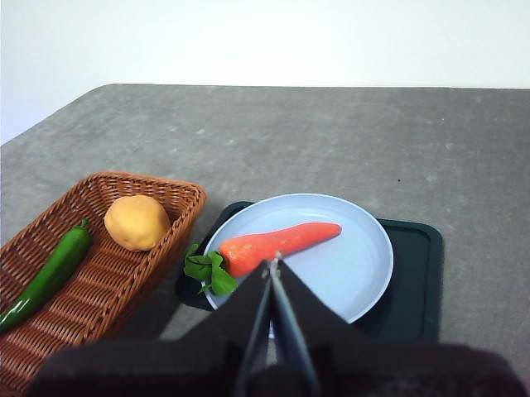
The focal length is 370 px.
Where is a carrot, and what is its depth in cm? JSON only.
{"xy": [277, 243], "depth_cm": 40.0}
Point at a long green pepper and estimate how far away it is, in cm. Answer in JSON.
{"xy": [49, 275], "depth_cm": 41.4}
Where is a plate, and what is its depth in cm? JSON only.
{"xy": [348, 268], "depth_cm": 39.4}
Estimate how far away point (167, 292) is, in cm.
41.6
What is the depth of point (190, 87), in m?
0.888
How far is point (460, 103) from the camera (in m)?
0.628
